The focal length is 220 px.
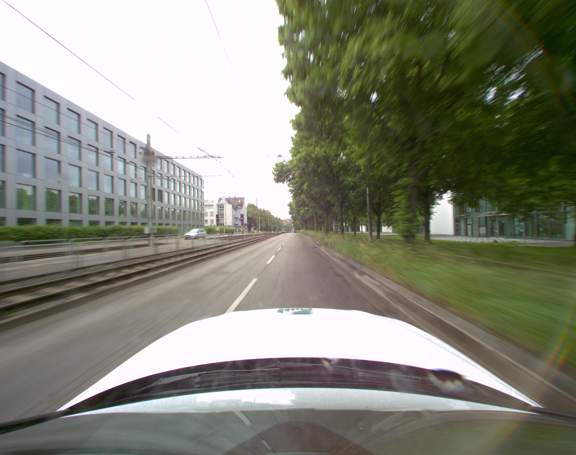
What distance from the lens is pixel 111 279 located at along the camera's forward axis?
7298 mm

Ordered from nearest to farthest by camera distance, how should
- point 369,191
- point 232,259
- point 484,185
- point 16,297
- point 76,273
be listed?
point 16,297, point 76,273, point 232,259, point 484,185, point 369,191

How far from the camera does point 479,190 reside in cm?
1397

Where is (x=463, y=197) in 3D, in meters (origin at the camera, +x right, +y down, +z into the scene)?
(14.56, -2.40, 18.34)

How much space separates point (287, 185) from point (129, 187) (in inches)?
1286

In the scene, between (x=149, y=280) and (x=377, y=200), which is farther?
(x=377, y=200)

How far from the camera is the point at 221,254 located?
12.6 m

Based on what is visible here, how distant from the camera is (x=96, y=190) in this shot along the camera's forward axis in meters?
31.5

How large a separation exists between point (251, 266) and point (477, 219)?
45289 millimetres

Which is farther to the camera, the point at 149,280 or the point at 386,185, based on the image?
the point at 386,185

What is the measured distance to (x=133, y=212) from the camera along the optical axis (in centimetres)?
3897

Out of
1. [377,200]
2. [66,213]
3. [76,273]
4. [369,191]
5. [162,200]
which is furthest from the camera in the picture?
[162,200]

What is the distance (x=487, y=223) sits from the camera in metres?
34.0

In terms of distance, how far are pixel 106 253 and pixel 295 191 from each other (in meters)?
14.3

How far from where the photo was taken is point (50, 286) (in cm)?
607

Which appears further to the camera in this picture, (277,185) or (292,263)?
(277,185)

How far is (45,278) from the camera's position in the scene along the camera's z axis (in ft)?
22.2

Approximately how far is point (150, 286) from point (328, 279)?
16.7ft

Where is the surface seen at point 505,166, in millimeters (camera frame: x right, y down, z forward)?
(9574, -2663, 9661)

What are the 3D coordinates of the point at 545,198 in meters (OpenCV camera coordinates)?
(17.91, -1.90, 15.20)

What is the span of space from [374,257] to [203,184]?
7129 centimetres

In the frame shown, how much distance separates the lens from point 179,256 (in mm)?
12796

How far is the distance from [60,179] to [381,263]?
3768 centimetres
